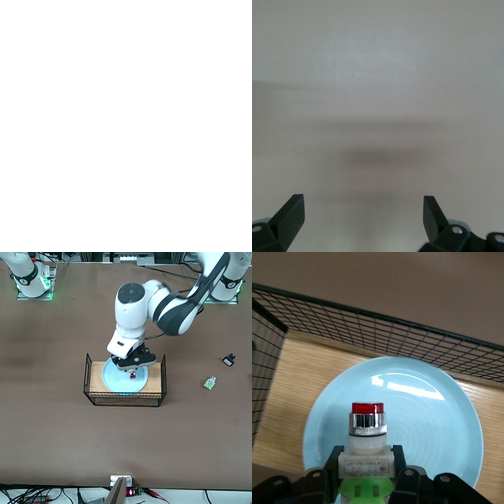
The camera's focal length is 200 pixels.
Query: Where along the depth axis is the plate at (432, 419), counting from the camera (mm)? Format: JSON
Result: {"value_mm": 227}
Query: How far off is the red button at (367, 433) from the plate at (432, 419) (mm)? Format: JSON
Result: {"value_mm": 110}
Query: What is the distance between the spot at (298, 262) and the spot at (352, 466), measured point to point (mm)? Format: JSON
Result: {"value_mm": 423}
Query: depth from camera for the spot at (352, 466)
Report lengths in mm. Format: JSON
Result: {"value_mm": 137}
Query: Please report the distance between the lens and the spot at (495, 479). Report lengths in mm. Format: JSON
Result: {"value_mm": 223}
Query: distance camera the red button at (367, 433)
Report lengths in mm. Format: JSON
Result: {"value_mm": 141}
